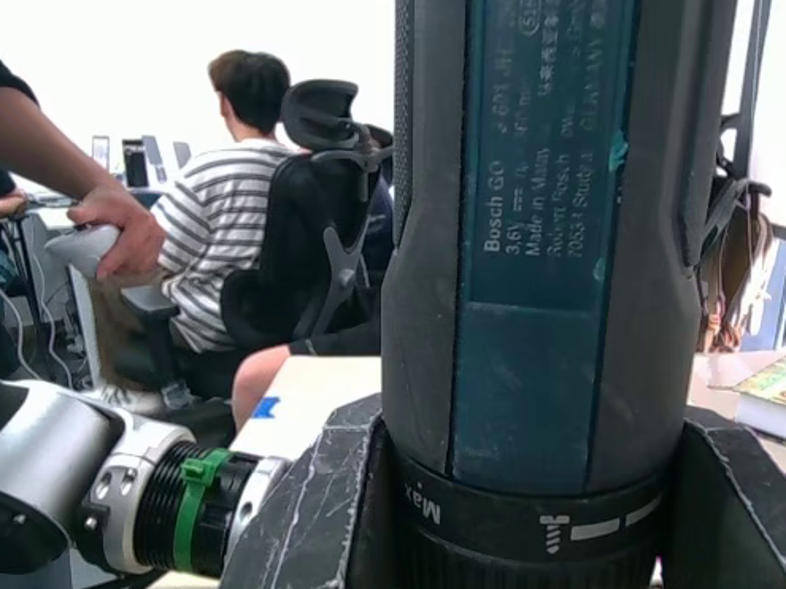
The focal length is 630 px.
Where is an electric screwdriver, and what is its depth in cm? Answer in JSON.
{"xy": [561, 88], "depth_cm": 5.8}
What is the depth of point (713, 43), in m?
0.062
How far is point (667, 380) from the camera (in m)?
0.069
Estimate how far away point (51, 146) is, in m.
0.682
